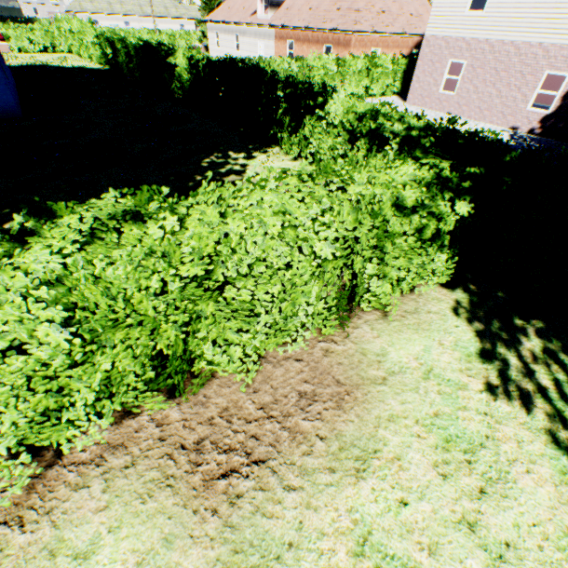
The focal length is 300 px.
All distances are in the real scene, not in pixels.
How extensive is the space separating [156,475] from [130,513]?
37 centimetres

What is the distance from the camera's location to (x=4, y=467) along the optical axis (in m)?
2.98

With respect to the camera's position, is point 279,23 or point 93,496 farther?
point 279,23

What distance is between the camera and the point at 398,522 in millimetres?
2952

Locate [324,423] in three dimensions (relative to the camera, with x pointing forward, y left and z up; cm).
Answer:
(368, -50, -172)

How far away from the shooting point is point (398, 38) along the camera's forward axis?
23.7 meters

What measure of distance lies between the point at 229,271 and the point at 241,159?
352 inches

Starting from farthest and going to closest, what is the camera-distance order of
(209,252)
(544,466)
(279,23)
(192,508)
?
(279,23) > (544,466) > (192,508) > (209,252)

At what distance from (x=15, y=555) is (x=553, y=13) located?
22903 mm

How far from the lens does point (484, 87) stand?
1616 centimetres

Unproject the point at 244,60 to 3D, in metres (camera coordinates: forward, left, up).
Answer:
(14.97, 1.96, 11.16)

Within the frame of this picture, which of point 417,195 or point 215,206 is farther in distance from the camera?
point 417,195

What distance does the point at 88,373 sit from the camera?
109 inches

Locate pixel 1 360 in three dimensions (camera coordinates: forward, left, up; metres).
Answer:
(2.32, 2.20, -0.60)

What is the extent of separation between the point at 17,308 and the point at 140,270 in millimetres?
882

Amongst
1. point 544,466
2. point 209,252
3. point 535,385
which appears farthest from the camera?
point 535,385

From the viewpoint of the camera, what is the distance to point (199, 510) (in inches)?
117

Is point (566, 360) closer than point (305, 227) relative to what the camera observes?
No

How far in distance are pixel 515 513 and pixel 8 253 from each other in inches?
222

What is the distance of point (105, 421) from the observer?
115 inches

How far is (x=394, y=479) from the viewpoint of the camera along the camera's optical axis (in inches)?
128

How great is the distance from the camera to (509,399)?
13.2 feet

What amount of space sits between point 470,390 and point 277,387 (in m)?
2.68
